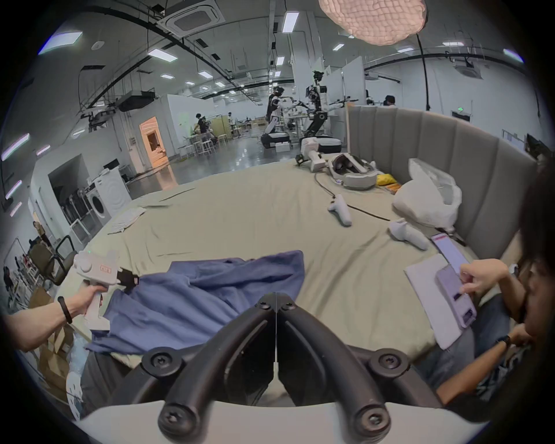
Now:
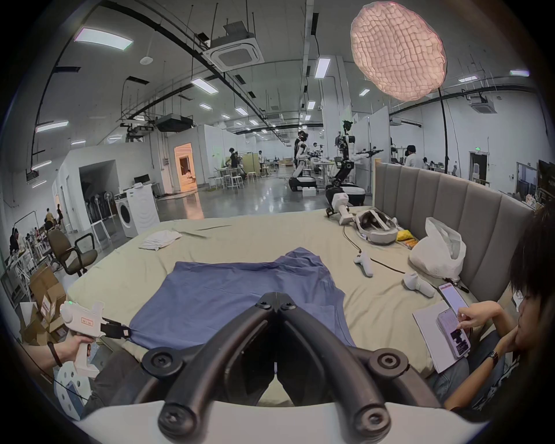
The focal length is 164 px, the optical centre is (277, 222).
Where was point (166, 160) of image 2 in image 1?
[132, 139]
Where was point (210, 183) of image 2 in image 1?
[181, 153]
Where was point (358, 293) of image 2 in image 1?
[336, 247]
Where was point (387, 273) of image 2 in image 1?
[368, 221]
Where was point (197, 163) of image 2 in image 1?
[164, 136]
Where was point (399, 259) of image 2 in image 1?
[382, 205]
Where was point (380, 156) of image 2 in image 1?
[354, 103]
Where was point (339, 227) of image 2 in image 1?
[310, 174]
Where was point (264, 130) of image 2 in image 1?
[232, 91]
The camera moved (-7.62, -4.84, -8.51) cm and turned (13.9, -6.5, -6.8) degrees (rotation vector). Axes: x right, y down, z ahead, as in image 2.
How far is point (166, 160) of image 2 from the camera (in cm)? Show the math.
In image 1: (132, 139)
Lens distortion: too large to triangulate
Depth by eye ≈ 653.6 cm
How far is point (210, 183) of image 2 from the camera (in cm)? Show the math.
In image 1: (181, 153)
Lens distortion: too large to triangulate
Depth by eye ≈ 689.8 cm
